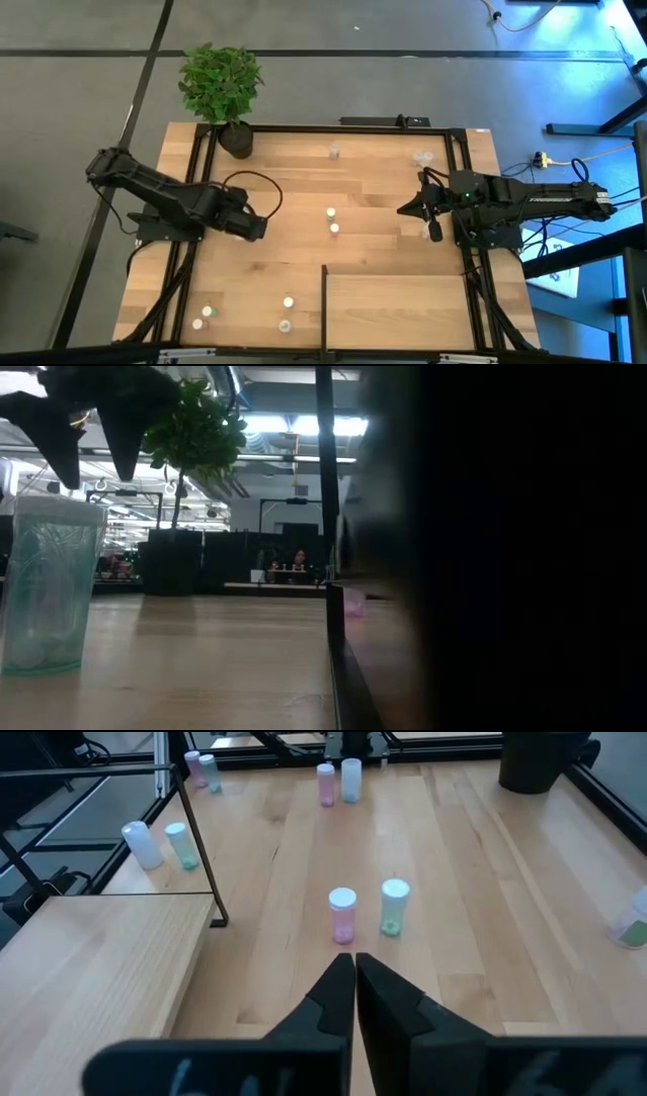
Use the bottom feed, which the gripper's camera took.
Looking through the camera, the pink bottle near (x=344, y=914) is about 317mm away.
